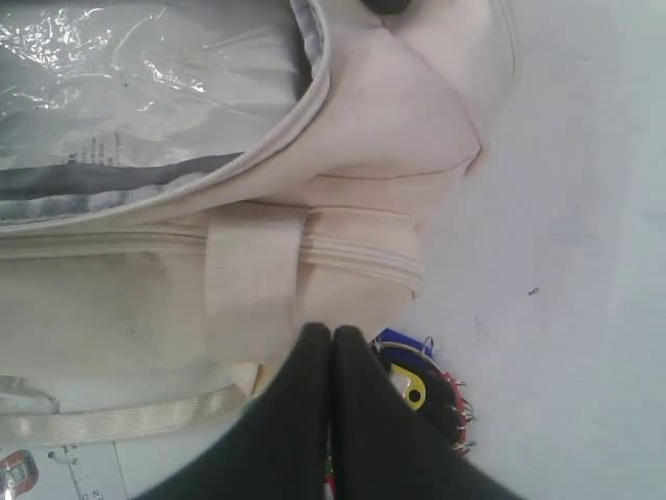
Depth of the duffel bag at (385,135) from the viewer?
187mm, roughly.

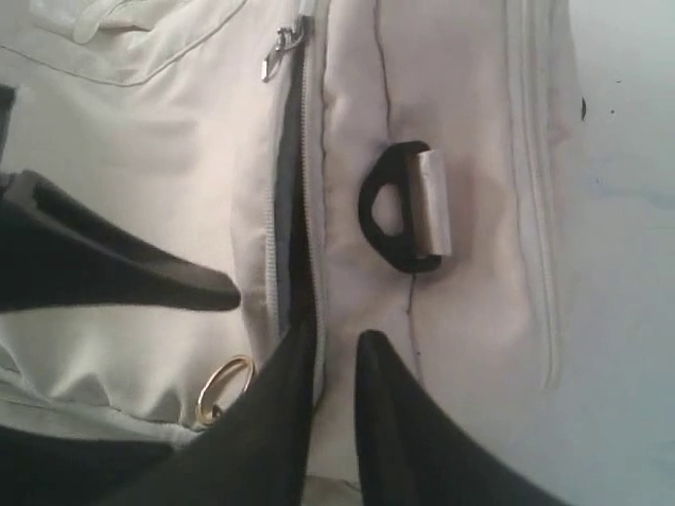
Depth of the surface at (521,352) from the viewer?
182mm, roughly.

